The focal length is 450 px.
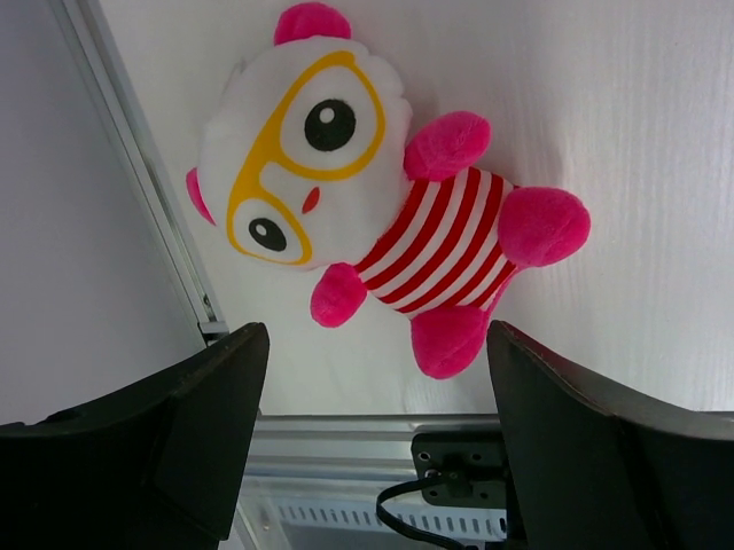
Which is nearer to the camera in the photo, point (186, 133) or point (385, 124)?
point (385, 124)

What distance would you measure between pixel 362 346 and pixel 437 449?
10.2cm

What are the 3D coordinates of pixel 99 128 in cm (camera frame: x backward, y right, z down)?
(-33.3, -20.5, -11.0)

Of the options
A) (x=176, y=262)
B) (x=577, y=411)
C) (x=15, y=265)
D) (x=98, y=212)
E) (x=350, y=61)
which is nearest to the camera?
(x=577, y=411)

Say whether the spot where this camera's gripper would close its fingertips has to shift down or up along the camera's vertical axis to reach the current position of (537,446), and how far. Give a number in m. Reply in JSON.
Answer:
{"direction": "down", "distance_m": 0.020}

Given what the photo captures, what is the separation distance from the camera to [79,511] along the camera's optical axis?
0.061 metres

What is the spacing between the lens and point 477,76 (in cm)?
23.3

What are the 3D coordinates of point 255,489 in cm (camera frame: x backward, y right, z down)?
(-42.6, -11.3, 20.5)

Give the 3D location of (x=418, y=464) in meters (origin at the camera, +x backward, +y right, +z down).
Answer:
(-0.356, 0.036, 0.151)

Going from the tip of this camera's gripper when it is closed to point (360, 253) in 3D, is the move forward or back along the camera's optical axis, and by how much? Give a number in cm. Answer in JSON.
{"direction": "forward", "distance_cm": 6.5}

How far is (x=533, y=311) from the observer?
0.283 meters

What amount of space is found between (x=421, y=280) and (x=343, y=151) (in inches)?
2.89

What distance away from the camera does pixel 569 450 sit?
0.274 feet

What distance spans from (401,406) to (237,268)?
0.160 meters

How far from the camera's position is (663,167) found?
230mm

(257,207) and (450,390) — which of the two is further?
(450,390)

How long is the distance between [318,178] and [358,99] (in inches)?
1.45

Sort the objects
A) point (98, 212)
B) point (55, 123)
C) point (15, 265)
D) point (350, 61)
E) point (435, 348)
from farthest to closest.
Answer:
1. point (98, 212)
2. point (55, 123)
3. point (15, 265)
4. point (435, 348)
5. point (350, 61)

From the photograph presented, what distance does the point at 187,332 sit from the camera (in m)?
0.398

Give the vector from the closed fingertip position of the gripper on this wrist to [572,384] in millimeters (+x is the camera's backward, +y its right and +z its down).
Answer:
(60, 39, 3)

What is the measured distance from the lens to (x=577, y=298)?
0.894ft

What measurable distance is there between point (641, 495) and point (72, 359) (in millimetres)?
359

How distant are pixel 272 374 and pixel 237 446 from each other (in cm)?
24.8

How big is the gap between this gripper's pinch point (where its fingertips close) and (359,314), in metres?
0.166

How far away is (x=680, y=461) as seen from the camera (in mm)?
52

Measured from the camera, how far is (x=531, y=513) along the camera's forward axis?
10.5 cm

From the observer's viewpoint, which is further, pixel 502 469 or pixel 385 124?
pixel 502 469
